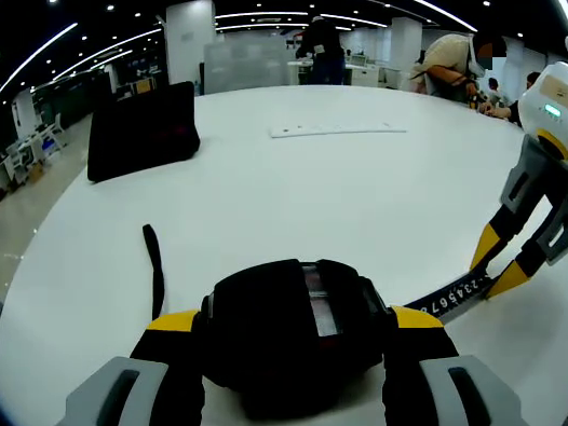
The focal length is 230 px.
- Which sits further from the lens, the surface at (184, 28) or the black tape measure @ (291, 326)?
A) the black tape measure @ (291, 326)
B) the surface at (184, 28)
- B)
- Calculate the distance from the black tape measure @ (291, 326) to the surface at (189, 256).
A) 4.3 inches
B) 6.3 inches
- B)
- What is the direct line distance between the surface at (131, 346) and the surface at (402, 249)?
A) 38.5 inches
B) 5.1 inches
C) 10.0 inches
D) 19.7 inches
- C)
- What's the z-distance of the surface at (189, 256) from the camera?
A) 13.5 inches
B) 22.9 inches
C) 8.0 inches
D) 38.7 inches
- C)
